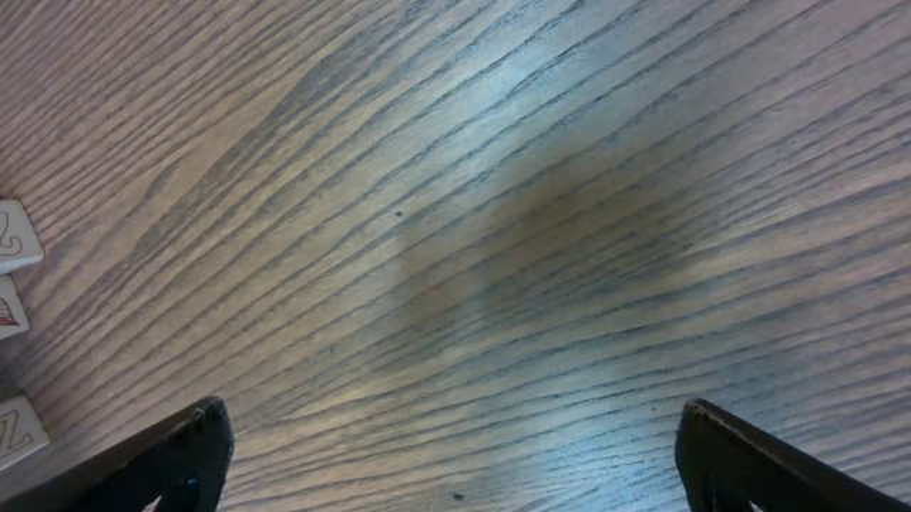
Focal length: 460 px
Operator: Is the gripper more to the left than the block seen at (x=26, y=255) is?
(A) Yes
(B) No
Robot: (B)
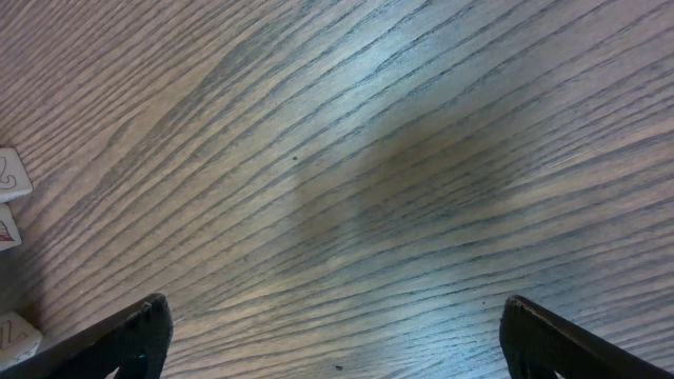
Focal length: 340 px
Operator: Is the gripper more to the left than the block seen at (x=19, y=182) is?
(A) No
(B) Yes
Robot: (A)
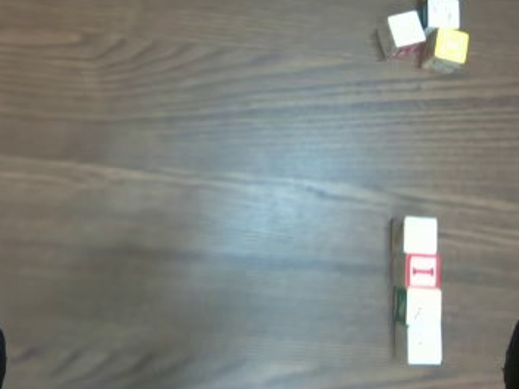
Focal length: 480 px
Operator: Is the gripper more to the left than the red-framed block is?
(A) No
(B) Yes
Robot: (B)
